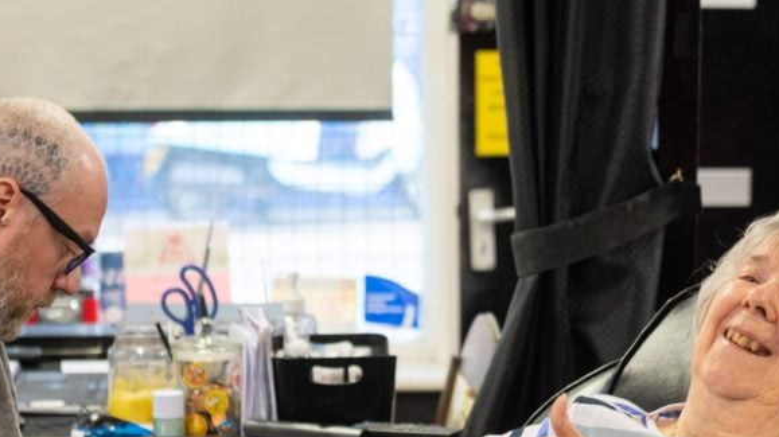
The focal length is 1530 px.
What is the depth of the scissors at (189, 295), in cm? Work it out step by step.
Edge pixels: (204, 268), (163, 316)
Real size across the view ≈ 12.2 cm
Size in pixels = √((204 - 163)² + (316 - 268)²) = 63 px
Distance = focal length × real size / size in pixels = 1530 × 12.2 / 63 = 296.3 cm
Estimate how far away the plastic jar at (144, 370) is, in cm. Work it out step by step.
Edge pixels: (151, 325), (146, 428)
Real size across the view ≈ 18.6 cm
Size in pixels = √((151 - 146)² + (428 - 325)²) = 103 px
Distance = focal length × real size / size in pixels = 1530 × 18.6 / 103 = 276.3 cm
